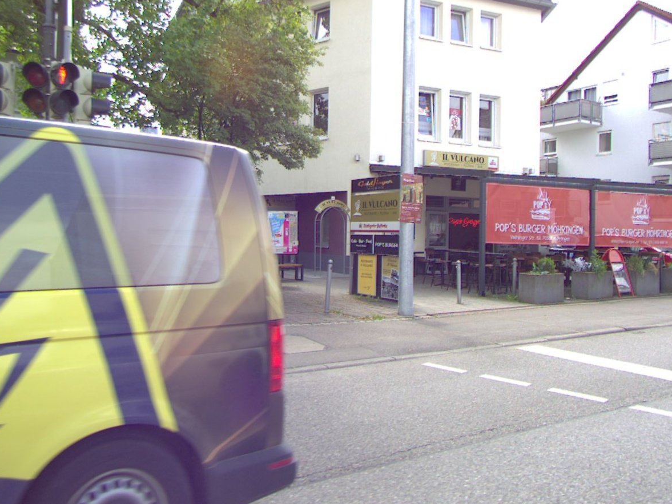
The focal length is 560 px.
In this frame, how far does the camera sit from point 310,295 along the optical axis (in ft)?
8.95

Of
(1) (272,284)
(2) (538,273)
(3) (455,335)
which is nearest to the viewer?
(1) (272,284)

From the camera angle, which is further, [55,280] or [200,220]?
[200,220]

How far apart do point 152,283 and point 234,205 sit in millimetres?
536

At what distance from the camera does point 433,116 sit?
19.3m

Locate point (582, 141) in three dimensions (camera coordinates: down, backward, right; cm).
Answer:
(-616, -3417, 1396)

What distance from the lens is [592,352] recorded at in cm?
771

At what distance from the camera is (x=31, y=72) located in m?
5.87

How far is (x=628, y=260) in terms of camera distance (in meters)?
15.0

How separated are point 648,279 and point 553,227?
9.18ft

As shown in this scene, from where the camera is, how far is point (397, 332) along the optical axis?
327 inches

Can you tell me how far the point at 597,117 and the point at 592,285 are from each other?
2267cm

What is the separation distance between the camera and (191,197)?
94.3 inches

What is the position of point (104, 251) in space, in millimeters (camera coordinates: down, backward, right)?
(-1, -2130, -914)

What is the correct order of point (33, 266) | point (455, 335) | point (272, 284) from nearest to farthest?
1. point (33, 266)
2. point (272, 284)
3. point (455, 335)

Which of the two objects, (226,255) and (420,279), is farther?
(420,279)

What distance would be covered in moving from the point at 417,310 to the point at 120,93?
7114mm

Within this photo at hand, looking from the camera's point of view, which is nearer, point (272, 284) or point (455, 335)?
point (272, 284)

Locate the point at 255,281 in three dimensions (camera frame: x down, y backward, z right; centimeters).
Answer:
(13, -254, -37)

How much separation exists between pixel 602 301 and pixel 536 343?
17.0ft

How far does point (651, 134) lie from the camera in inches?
1216

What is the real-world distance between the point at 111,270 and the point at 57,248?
219mm

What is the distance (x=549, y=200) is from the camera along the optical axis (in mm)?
14564
